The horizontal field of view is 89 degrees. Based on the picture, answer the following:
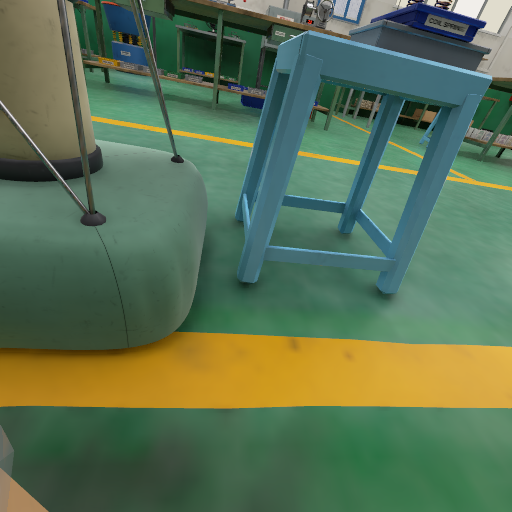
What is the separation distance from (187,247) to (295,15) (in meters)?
5.84

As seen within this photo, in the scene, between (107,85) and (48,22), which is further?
(107,85)

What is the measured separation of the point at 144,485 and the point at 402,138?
448.6cm

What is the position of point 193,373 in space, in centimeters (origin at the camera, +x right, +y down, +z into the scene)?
(-9.4, 17.6, 39.0)

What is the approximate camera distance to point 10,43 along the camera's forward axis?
0.29 m

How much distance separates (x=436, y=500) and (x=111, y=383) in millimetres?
437

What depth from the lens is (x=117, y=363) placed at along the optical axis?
38.2 centimetres

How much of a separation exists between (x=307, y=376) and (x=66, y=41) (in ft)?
1.65

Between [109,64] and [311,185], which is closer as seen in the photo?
[311,185]

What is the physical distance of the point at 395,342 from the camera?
1.679 feet

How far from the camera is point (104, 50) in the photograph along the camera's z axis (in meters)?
2.85

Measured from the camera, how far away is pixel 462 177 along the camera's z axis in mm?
2059

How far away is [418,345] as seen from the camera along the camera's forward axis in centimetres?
51.5

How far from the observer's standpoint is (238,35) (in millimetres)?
5057

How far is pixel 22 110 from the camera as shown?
12.94 inches

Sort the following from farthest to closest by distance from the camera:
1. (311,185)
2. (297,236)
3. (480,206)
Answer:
(480,206)
(311,185)
(297,236)

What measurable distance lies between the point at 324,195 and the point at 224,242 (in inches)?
24.93

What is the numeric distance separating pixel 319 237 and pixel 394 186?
0.94m

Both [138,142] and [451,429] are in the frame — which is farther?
[138,142]

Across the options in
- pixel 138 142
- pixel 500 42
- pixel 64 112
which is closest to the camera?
pixel 64 112

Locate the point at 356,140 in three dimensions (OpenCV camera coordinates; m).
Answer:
(1.051, -1.207, 2.719)

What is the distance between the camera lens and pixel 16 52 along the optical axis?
300mm

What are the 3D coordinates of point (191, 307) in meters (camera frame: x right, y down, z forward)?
(-0.123, 0.098, 0.494)
